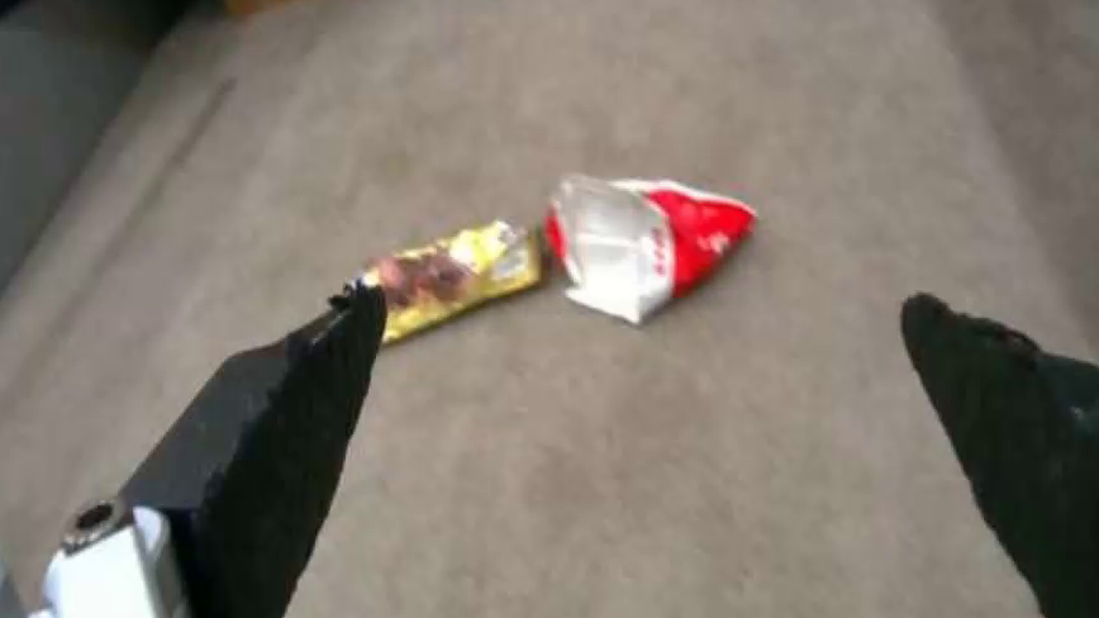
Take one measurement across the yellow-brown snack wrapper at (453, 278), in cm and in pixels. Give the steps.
True span: about 6.5 cm
Edge pixels: (438, 240), (466, 309)
Span in pixels = sqrt((466 - 438)^2 + (309 - 240)^2) = 74 px
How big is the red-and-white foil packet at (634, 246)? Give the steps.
True span: about 13.6 cm
Edge pixels: (547, 220), (712, 270)
Span in pixels = sqrt((712 - 547)^2 + (270 - 220)^2) = 172 px
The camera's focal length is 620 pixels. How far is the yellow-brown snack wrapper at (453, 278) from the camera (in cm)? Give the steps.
Depth = focal length * true span / span in pixels = 620 * 6.5 / 74 = 54.5 cm
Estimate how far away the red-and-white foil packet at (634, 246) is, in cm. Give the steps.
Depth = focal length * true span / span in pixels = 620 * 13.6 / 172 = 49.0 cm
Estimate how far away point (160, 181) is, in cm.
86.8
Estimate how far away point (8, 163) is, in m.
0.84
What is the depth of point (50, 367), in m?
0.68
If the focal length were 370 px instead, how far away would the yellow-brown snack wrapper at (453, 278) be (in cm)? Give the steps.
Depth = focal length * true span / span in pixels = 370 * 6.5 / 74 = 32.5 cm
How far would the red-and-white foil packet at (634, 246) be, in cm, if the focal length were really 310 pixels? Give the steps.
Depth = focal length * true span / span in pixels = 310 * 13.6 / 172 = 24.5 cm
